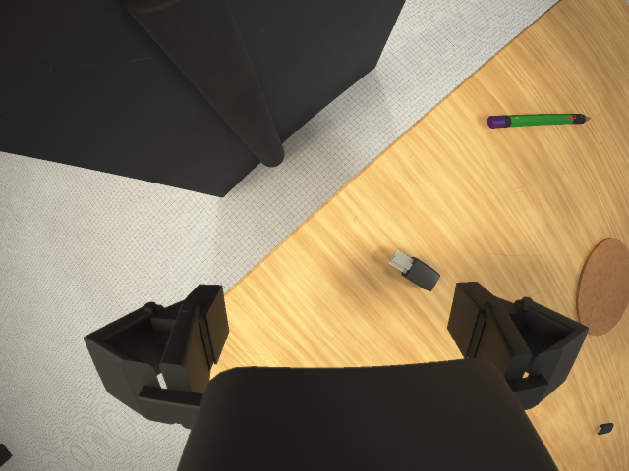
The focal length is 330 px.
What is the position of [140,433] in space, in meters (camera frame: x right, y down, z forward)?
(-0.800, 0.908, 1.159)

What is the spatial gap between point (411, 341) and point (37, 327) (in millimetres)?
1693

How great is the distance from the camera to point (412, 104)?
43.36 inches

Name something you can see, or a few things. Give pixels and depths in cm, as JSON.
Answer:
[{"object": "plug", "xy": [415, 270], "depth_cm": 22.3}, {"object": "coaster", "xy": [603, 287], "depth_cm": 23.6}, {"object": "pencil", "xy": [535, 120], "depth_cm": 22.1}]

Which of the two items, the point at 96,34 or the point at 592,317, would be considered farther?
the point at 592,317

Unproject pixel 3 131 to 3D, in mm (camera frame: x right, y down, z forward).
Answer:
(-289, -96, 195)

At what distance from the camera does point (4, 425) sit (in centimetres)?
115.7

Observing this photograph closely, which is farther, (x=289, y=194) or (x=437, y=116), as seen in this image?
(x=289, y=194)

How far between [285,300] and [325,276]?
35mm

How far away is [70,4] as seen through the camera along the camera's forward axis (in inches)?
6.26

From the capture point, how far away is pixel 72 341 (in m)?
1.131

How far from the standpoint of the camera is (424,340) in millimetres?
239

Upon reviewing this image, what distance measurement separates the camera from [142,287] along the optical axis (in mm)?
1122

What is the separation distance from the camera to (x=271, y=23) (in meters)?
0.412

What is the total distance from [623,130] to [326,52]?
0.610 meters

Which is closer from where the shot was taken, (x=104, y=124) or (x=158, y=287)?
(x=104, y=124)

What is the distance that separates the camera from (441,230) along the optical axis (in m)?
0.234

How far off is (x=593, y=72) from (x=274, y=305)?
0.399m
